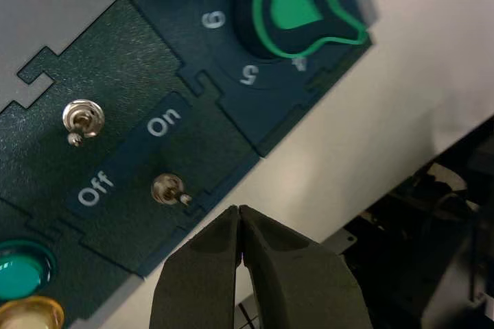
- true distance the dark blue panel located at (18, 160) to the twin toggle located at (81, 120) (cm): 3.2
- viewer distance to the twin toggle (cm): 13.2
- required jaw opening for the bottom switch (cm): 1.7
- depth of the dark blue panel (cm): 12.7
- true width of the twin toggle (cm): 1.7
